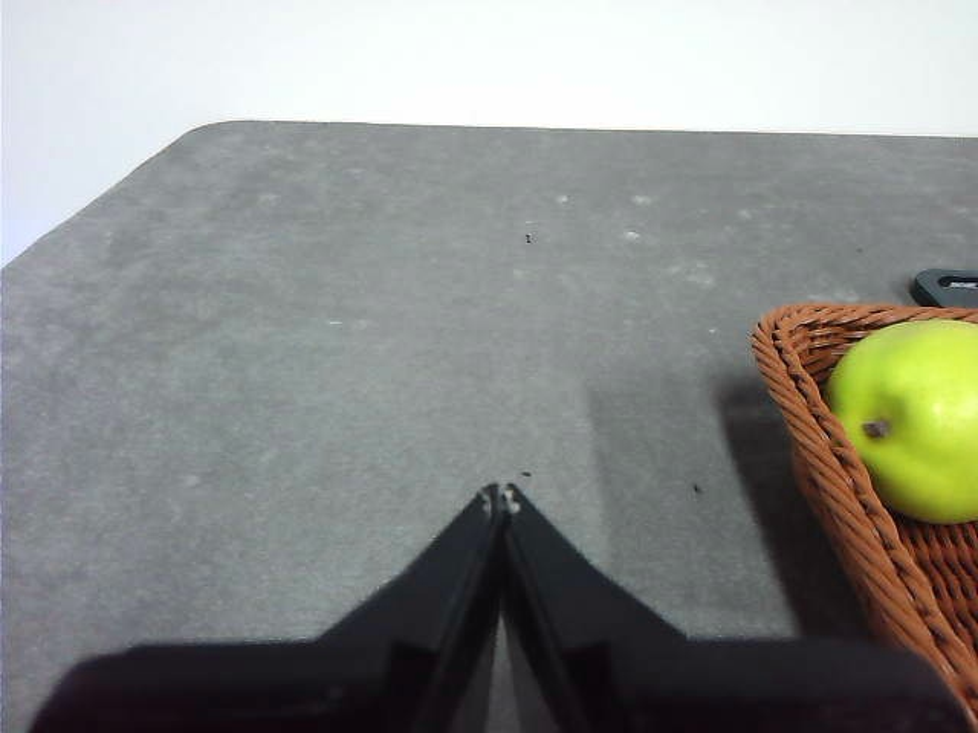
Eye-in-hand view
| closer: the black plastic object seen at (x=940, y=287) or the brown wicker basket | the brown wicker basket |
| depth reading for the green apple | 23.2 centimeters |
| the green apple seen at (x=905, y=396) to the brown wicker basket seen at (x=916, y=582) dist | 7.4 centimeters |
